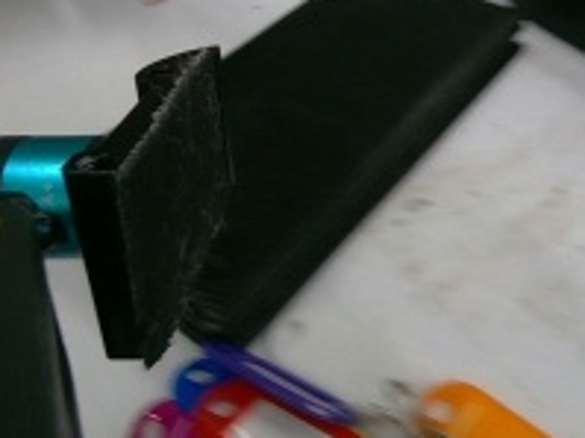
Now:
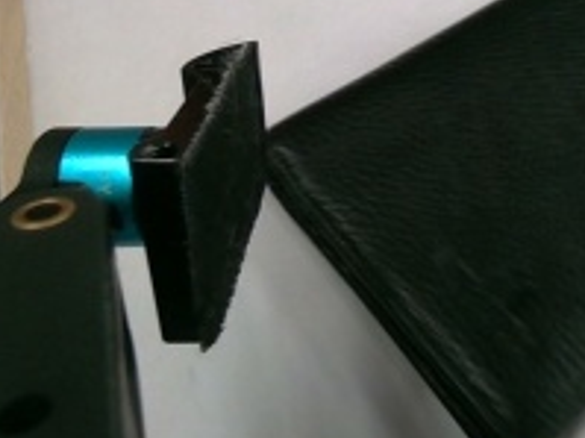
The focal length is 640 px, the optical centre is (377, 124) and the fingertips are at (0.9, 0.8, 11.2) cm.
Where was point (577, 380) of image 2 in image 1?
[280, 285]
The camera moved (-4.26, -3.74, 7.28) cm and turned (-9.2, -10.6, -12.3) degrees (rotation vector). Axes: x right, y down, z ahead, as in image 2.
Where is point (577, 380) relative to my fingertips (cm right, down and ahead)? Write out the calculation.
Match in image 1: (280, 285)
Lens distortion: small
Without the rotation = (280, 285) rotated by (9.2, 10.6, 12.3) degrees = (379, 167)
Parallax in y = 167 - 380 = -213 px
Pixels from centre = 167 - 124 = 43 px
Depth = (focal length * move down - pixels from centre * move ahead) / parallax = (640 * (-3.74) - 43 * 7.28) / (-213) = (-2393.6 - 313.04) / (-213) = -2706.64 / (-213) = 12.7 cm
Right of the camera = (x - centre x) * depth / focal length = (577 - 377) * 12.7 / 640 = 4.0 cm
Down from the camera = (y - centre y) * depth / focal length = (380 - 124) * 12.7 / 640 = 5.1 cm
From the fingertips = (right, down, depth) - fingertips = (4.0, 5.1, 12.7) - (0.9, 0.8, 11.2) = (3.1, 4.3, 1.5) cm
Between the fingers? no
